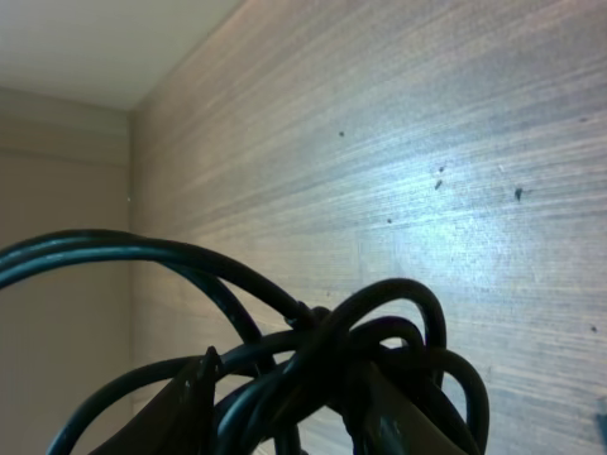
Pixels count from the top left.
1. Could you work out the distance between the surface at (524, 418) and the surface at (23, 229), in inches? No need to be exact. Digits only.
31
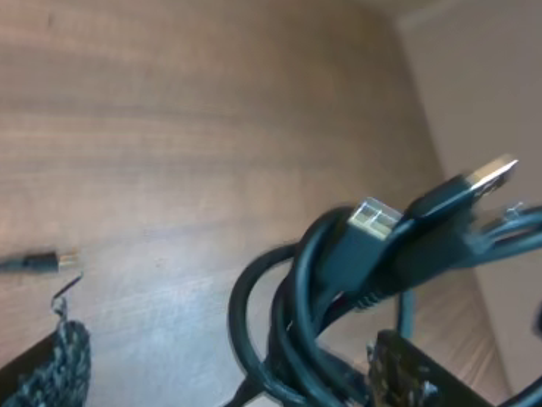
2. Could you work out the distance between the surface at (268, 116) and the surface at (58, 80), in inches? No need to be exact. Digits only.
10
